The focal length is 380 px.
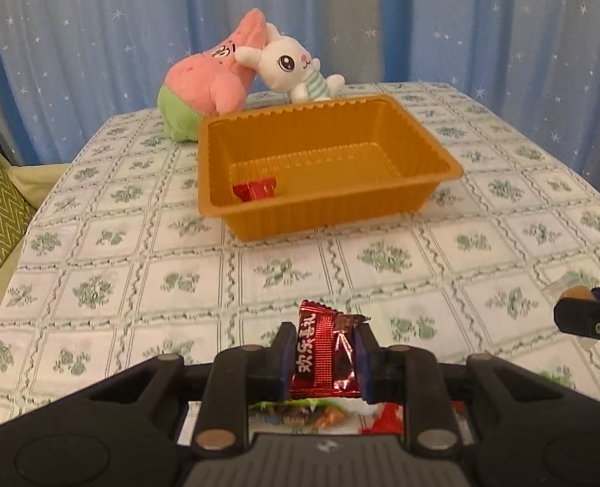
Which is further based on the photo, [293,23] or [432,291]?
[293,23]

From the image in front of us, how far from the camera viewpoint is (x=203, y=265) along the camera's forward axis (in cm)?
37.1

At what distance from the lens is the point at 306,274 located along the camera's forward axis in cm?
35.5

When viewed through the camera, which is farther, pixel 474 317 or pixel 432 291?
pixel 432 291

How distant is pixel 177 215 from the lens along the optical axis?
0.434 meters

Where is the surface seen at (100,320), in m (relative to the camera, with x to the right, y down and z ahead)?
(-0.191, 0.073, 0.320)

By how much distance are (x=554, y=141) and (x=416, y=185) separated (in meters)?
0.781

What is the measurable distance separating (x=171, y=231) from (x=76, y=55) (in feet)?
2.810

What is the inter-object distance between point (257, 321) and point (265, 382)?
228mm

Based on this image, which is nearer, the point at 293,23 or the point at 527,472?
the point at 527,472

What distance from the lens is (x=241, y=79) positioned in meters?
0.563

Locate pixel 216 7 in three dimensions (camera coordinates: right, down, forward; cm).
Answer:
(-22.0, -58.7, 79.9)

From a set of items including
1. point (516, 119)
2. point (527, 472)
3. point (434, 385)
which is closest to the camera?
point (527, 472)

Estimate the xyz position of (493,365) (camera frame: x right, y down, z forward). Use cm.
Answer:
(4.9, 3.2, 8.4)

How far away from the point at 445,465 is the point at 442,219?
14.90 inches

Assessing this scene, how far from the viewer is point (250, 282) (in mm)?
352

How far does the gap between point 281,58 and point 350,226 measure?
319 millimetres

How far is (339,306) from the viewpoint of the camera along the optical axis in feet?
1.061

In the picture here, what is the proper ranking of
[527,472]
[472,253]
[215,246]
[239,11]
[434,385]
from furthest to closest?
[239,11] > [215,246] > [472,253] > [434,385] > [527,472]

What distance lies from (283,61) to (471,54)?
1.715 ft

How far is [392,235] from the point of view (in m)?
0.387

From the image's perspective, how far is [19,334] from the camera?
0.302 m

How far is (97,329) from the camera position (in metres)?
0.312
